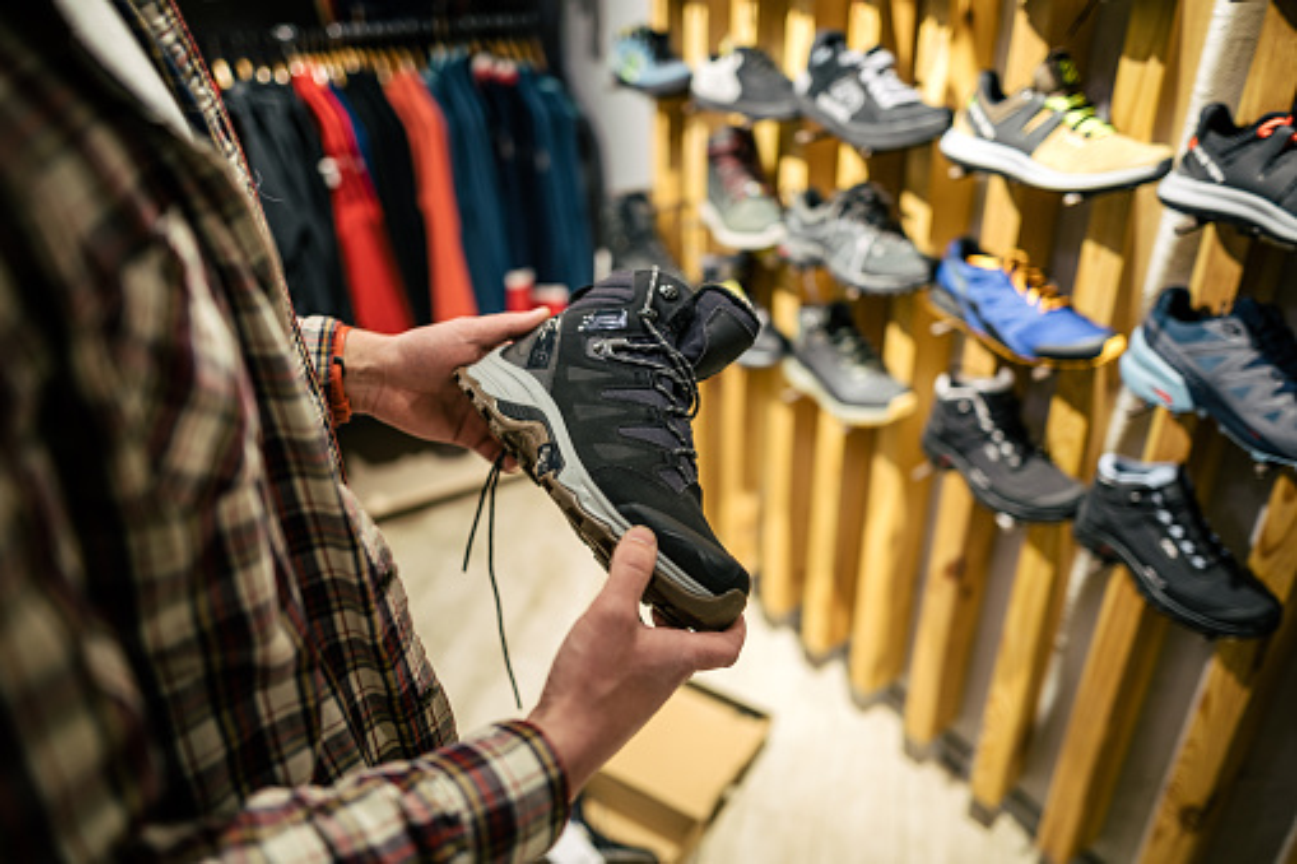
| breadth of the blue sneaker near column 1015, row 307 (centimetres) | 11 |
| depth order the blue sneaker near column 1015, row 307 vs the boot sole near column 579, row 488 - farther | blue sneaker |
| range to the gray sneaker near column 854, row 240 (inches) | 57 |
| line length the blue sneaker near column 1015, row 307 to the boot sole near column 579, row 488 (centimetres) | 69 |
